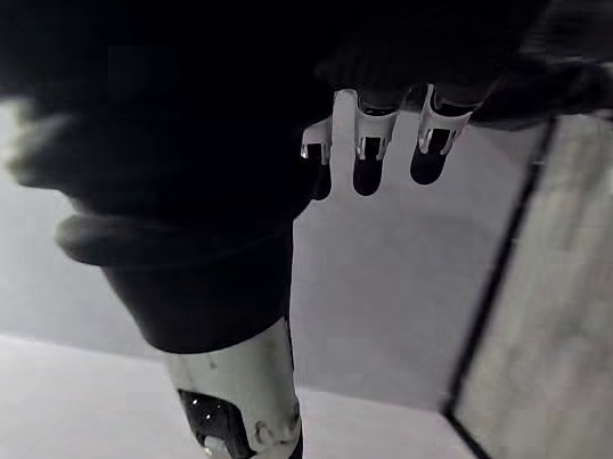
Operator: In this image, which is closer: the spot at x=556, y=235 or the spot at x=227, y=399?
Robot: The spot at x=227, y=399.
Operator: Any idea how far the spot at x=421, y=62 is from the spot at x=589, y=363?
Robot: 89.3 cm.
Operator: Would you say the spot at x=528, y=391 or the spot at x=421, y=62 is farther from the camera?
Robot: The spot at x=528, y=391.
